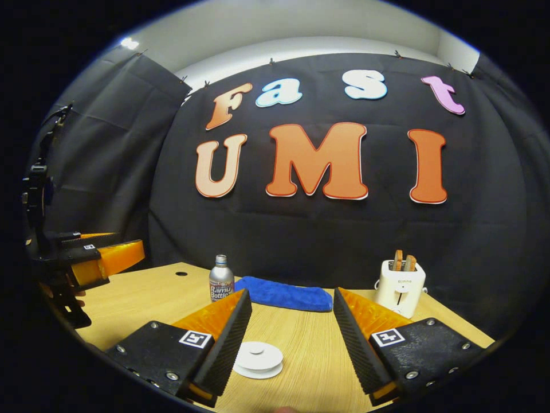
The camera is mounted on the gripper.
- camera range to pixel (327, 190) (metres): 0.581
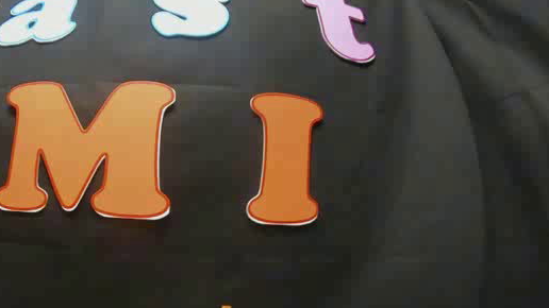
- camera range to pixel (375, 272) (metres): 0.651
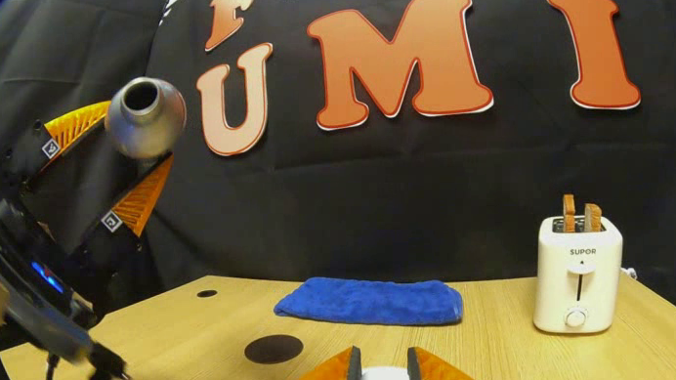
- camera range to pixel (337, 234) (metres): 0.674
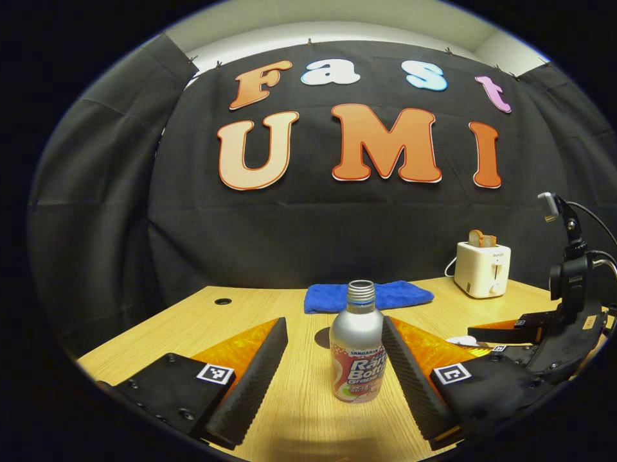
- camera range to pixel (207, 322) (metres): 0.421
